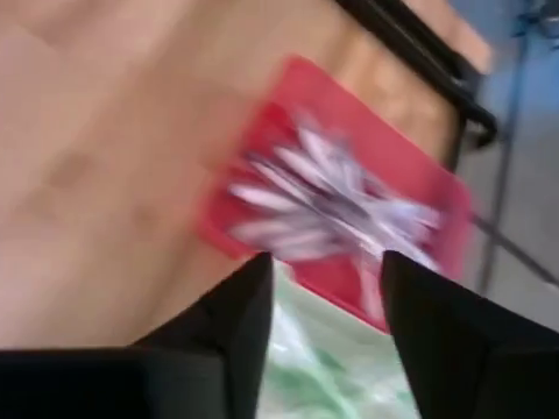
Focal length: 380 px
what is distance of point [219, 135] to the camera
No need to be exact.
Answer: The camera is 36 centimetres from point [219, 135].
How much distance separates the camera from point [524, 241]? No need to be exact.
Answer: Point [524, 241] sits about 201 centimetres away.
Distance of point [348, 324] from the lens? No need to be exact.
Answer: About 31 centimetres.
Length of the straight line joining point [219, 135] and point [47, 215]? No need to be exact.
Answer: Somewhere around 16 centimetres.
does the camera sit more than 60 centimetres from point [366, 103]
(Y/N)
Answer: N
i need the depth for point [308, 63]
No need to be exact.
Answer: The depth is 43 centimetres.
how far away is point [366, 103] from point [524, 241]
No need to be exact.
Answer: roughly 201 centimetres
